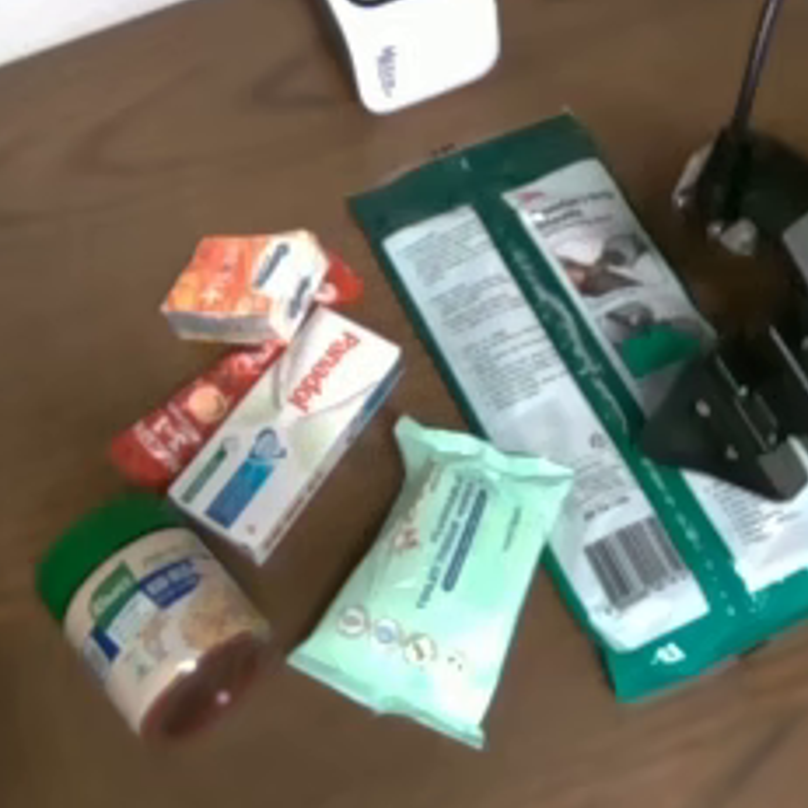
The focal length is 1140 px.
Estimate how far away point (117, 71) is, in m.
0.71
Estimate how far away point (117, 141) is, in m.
0.68
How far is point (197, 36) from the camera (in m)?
0.72
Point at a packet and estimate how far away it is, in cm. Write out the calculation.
Position in the image: (407, 648)
Edge pixels: (382, 711), (478, 437)
Size in the image = √((478 − 382)² + (711 − 437)²) = 290 px
Real size ≈ 12.5 cm
Depth = focal length × real size / size in the image = 1140 × 12.5 / 290 = 49.1 cm
